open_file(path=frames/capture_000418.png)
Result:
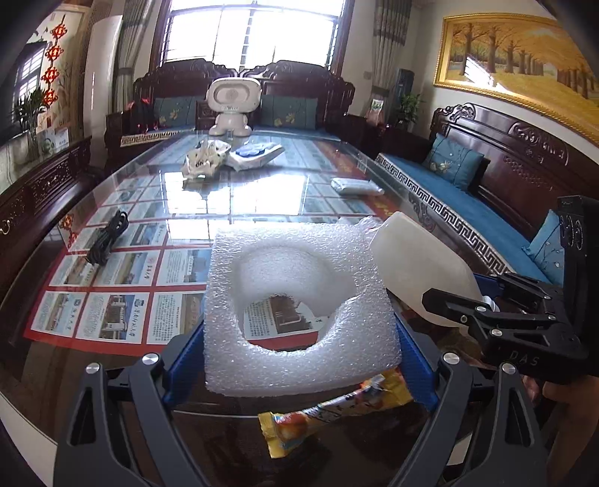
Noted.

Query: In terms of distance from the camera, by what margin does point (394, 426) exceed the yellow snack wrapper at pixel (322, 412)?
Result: I'd say 0.021 m.
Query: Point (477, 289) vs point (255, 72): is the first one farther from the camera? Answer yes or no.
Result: No.
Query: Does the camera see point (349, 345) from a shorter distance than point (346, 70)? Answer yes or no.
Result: Yes.
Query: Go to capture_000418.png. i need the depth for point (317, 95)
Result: It's roughly 1.829 m from the lens.
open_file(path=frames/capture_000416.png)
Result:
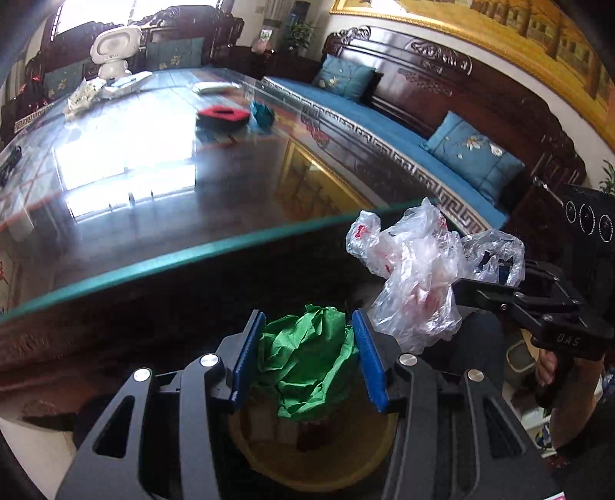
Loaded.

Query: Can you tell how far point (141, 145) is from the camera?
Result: Roughly 0.234 m.
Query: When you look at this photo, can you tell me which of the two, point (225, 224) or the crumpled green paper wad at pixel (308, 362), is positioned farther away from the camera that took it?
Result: Farther: point (225, 224)
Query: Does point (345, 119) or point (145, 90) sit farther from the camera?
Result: Point (345, 119) is the farther one.
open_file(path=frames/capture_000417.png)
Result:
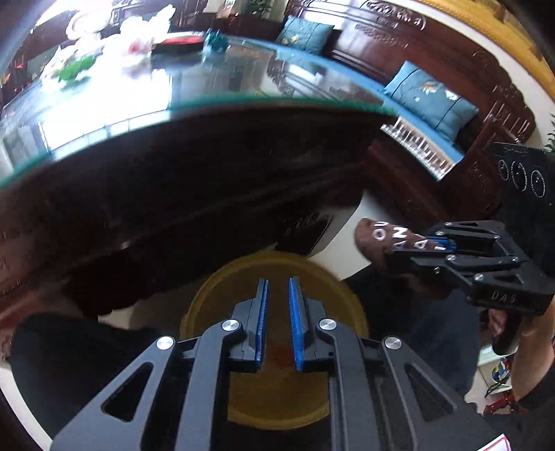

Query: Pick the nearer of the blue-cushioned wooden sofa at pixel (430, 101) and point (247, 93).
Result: Closer: point (247, 93)
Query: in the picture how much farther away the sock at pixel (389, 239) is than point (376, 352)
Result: 0.076 m, approximately.
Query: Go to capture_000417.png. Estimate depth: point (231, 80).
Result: About 0.174 m.
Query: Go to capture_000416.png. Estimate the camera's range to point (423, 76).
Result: Its depth is about 1.011 m.
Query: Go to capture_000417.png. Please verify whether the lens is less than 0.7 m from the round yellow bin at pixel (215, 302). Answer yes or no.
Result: Yes.
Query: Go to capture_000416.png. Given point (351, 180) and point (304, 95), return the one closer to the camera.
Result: Looks like point (351, 180).
